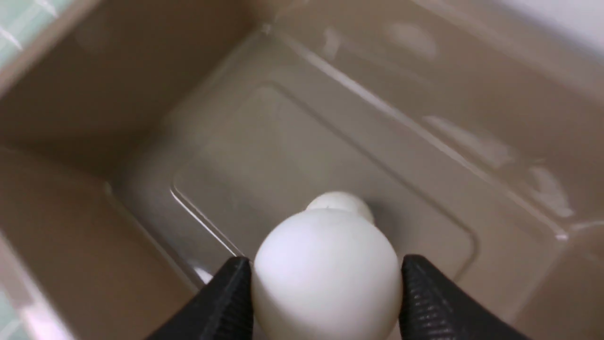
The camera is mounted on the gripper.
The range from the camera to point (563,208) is 0.236 m.
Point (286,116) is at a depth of 0.298 m.
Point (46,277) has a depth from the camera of 0.188 m.
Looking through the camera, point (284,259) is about 0.100 m away.
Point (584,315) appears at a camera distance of 0.193 m.
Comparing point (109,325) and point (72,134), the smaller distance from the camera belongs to point (109,325).
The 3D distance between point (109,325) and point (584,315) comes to 0.210 m.
